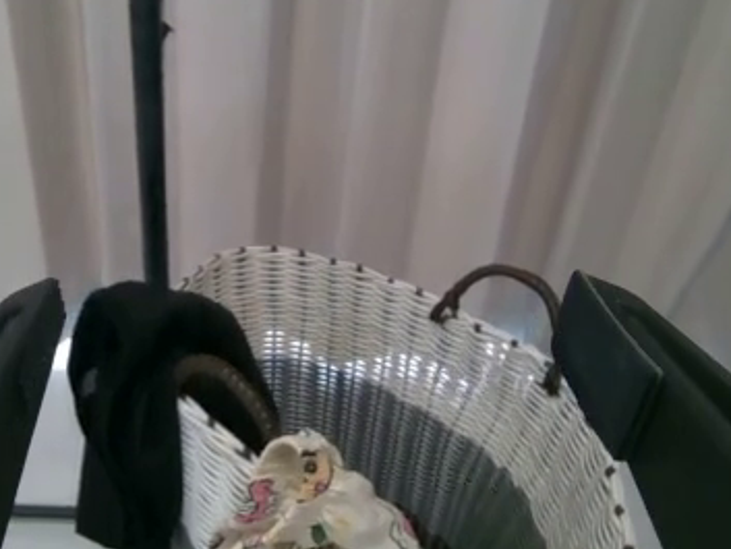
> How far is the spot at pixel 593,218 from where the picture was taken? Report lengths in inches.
45.3
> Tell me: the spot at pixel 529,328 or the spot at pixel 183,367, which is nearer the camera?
spot at pixel 183,367
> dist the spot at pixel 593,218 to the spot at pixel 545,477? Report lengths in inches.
24.0
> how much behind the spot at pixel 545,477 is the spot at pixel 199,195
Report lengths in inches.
12.8
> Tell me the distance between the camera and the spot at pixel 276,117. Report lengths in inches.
37.6
